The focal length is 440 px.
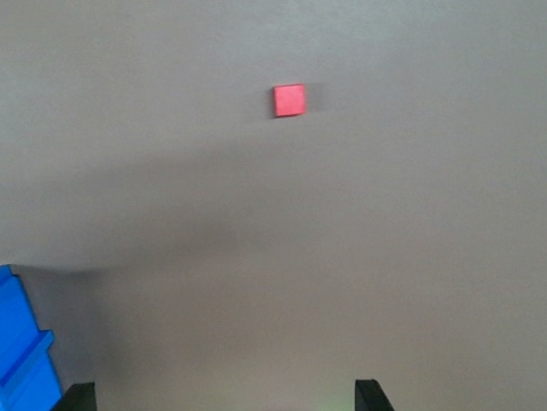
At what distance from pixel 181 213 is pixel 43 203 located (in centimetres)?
19.3

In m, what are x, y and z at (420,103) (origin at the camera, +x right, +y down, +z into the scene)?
(0.185, -0.129, 0.572)

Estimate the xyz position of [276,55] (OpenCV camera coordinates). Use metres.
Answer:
(0.004, -0.184, 0.551)

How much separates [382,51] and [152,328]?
1.647ft

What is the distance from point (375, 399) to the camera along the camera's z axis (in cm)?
13.0

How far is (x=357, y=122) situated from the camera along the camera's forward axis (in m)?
0.577

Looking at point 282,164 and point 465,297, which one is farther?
point 465,297

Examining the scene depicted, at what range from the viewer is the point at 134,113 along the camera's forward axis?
566 millimetres

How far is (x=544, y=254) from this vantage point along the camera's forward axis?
63.5 cm

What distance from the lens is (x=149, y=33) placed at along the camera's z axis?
0.541 metres

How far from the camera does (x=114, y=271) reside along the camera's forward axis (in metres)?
0.628

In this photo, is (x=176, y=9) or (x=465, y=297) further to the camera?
(x=465, y=297)

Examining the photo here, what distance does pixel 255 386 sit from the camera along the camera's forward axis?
0.689 metres

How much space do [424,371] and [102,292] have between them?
51.2 cm

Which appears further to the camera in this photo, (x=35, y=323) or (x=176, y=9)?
(x=35, y=323)

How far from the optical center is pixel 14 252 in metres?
0.617

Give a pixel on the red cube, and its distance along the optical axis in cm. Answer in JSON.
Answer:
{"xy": [290, 100], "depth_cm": 54.4}

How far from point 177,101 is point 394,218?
1.077 ft
